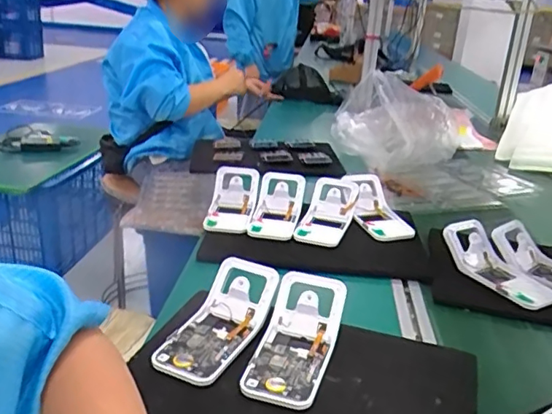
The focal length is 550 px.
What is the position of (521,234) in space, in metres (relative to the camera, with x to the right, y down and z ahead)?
(0.377, 0.042, 0.838)

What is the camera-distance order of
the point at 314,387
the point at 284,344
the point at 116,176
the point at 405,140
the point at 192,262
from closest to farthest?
the point at 314,387, the point at 284,344, the point at 192,262, the point at 405,140, the point at 116,176

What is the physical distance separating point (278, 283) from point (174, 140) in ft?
3.16

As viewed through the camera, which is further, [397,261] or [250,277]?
[397,261]

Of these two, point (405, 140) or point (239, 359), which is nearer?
point (239, 359)

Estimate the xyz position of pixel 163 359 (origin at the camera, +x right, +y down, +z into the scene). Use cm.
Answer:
(-11.5, 15.7, 56.0)

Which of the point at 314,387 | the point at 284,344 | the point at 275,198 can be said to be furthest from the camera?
the point at 275,198

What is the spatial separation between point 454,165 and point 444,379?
79.1 centimetres

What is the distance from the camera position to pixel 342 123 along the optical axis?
1217 mm

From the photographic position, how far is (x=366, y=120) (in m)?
1.30

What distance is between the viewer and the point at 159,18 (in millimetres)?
1449

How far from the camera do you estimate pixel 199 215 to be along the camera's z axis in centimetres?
126.3

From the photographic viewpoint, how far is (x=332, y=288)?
2.055 feet

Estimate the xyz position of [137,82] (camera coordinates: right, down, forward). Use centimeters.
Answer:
(-35.1, -31.5, 138.5)

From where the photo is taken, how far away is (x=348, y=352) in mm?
601

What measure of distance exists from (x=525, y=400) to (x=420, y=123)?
73.3cm

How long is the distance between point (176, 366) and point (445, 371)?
27.8cm

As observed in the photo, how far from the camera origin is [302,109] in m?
1.81

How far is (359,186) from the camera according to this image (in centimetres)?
94.2

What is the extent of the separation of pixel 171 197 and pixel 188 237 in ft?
0.59

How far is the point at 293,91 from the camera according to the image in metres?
1.94

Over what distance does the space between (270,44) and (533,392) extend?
2024 mm

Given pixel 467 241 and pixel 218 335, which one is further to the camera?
pixel 467 241
